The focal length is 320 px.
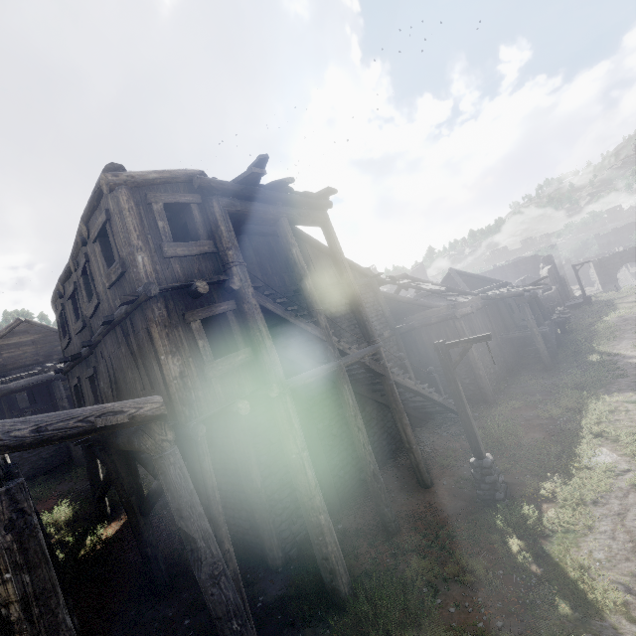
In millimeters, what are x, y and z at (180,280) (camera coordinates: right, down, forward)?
(-3065, -830, 7082)

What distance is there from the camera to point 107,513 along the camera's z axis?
12172mm

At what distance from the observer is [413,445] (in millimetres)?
10852

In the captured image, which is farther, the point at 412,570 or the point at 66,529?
the point at 66,529

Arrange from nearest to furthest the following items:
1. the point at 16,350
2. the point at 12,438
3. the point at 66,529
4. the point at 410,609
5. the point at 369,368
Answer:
1. the point at 12,438
2. the point at 410,609
3. the point at 369,368
4. the point at 66,529
5. the point at 16,350

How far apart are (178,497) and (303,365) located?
20.9 feet

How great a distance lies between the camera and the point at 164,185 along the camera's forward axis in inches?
295

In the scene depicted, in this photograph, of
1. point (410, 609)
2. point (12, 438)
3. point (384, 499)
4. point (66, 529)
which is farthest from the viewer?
point (66, 529)

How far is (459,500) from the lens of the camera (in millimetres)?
9695

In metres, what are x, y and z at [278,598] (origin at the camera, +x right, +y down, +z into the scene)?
(-0.94, 6.73, 7.62)

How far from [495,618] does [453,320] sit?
13.3 metres

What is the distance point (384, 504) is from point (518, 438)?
6.64m

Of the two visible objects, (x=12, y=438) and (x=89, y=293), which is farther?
(x=89, y=293)

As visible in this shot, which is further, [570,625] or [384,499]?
[384,499]

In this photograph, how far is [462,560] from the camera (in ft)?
23.5

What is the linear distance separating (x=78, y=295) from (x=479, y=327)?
19.5m

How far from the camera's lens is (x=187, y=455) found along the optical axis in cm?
612

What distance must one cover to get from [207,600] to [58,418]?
375 cm

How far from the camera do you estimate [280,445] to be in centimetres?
986

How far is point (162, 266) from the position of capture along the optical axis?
690 centimetres

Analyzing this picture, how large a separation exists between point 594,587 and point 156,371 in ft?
29.9

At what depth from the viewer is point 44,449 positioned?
1767cm

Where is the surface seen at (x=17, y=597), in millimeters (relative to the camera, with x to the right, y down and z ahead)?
(-3606, 3356, 3814)
